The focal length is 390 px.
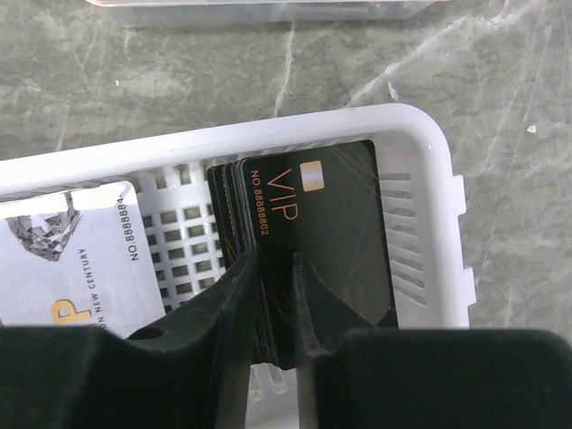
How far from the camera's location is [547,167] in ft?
0.638

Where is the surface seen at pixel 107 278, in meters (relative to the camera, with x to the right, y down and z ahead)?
(-0.063, 0.023, 0.137)

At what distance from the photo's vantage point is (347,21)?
16.5cm

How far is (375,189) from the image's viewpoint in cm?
15.4

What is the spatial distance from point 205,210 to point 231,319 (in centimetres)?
8.2

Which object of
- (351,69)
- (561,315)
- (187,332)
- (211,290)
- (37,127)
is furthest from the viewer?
(561,315)

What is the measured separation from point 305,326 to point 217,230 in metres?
0.081

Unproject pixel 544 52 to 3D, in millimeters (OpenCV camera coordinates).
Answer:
(127, -79, 187)

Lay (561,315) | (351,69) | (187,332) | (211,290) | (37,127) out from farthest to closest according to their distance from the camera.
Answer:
(561,315) > (351,69) > (37,127) > (211,290) > (187,332)

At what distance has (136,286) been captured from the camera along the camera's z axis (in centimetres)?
14.0

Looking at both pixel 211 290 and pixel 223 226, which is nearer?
pixel 211 290

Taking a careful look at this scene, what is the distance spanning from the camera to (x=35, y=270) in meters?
0.131

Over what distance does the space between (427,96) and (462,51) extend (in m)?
0.028

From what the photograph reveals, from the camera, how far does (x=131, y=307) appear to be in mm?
140

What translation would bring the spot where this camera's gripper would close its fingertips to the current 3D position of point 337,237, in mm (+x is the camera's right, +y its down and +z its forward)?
(25, -9, 2)

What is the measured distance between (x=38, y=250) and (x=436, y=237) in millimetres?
140

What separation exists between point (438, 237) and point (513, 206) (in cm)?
7.7

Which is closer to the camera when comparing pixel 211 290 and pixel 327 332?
pixel 327 332

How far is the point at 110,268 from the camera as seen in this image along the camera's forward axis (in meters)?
0.137

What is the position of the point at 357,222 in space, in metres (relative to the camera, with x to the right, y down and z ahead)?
(0.028, 0.003, 0.153)

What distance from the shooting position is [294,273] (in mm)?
121

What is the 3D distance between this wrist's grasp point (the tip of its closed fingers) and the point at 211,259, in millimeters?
29

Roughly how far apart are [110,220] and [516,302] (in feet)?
0.645

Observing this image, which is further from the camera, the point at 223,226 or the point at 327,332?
the point at 223,226

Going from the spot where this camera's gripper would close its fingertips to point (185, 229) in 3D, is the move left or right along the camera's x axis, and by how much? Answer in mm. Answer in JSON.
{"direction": "left", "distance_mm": 36}

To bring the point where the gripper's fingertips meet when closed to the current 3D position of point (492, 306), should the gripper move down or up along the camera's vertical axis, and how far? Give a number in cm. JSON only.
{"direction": "down", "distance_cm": 2.9}

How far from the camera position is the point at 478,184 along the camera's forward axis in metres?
0.187
